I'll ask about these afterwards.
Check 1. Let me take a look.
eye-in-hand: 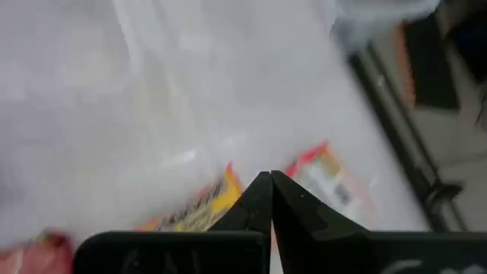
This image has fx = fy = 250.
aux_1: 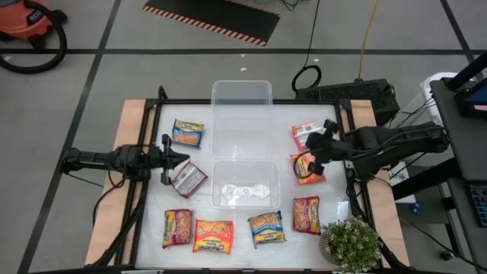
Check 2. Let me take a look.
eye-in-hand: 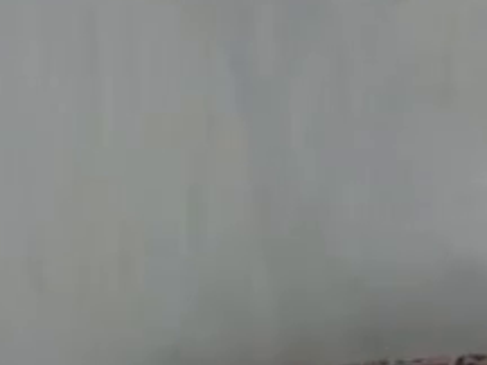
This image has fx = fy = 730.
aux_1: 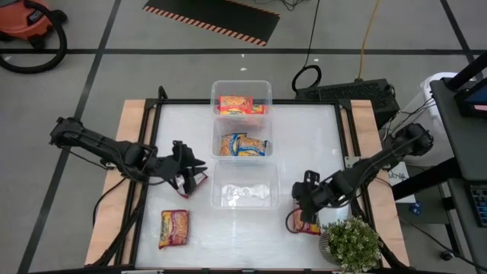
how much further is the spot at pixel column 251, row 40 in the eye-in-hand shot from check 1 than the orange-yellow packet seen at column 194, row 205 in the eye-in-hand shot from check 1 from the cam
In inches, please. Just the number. 3
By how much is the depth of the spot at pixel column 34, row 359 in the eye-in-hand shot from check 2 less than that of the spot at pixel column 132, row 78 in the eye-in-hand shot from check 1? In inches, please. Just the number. 4
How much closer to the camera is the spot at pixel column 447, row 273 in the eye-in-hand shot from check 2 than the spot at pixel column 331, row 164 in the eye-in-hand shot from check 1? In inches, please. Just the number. 7
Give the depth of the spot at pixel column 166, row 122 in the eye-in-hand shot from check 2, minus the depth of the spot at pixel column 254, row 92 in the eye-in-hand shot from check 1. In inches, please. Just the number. -6
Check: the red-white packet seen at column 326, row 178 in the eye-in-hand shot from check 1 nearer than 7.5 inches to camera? no
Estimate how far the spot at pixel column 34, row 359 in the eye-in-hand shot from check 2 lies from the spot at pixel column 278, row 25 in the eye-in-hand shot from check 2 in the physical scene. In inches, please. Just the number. 4
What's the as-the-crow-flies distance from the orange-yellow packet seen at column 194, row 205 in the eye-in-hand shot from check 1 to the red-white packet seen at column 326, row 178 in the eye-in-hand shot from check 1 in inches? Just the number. 8
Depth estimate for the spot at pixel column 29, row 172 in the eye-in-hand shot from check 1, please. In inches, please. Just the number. 10
